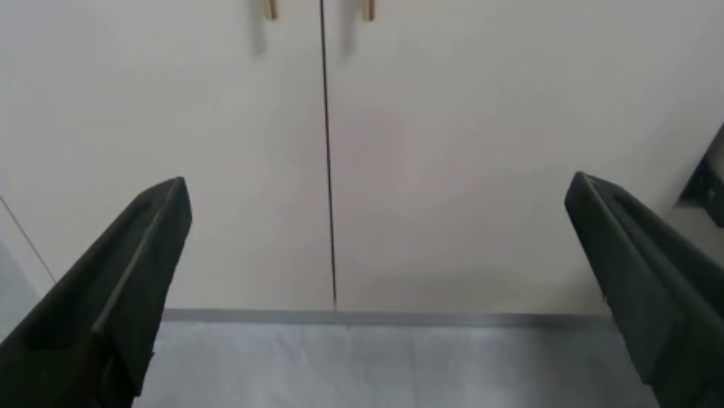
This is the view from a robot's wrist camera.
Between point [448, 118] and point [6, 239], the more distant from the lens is point [6, 239].
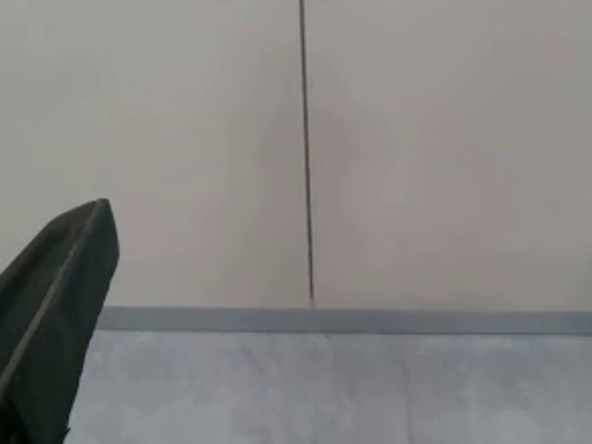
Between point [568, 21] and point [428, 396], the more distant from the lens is point [428, 396].
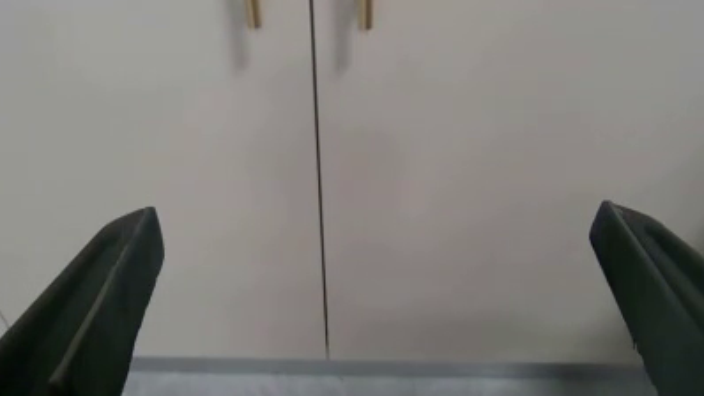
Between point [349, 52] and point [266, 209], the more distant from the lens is point [266, 209].
